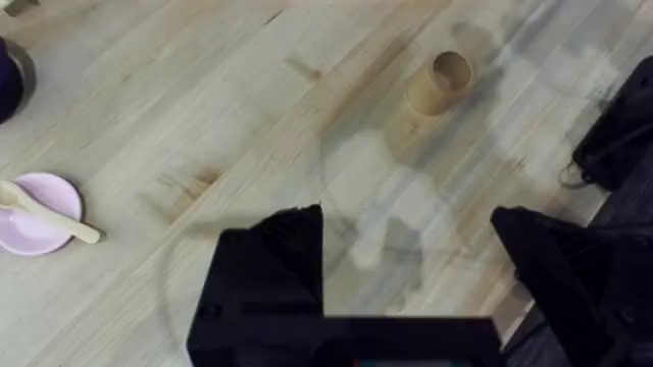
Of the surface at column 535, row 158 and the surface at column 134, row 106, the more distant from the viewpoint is the surface at column 535, row 158.
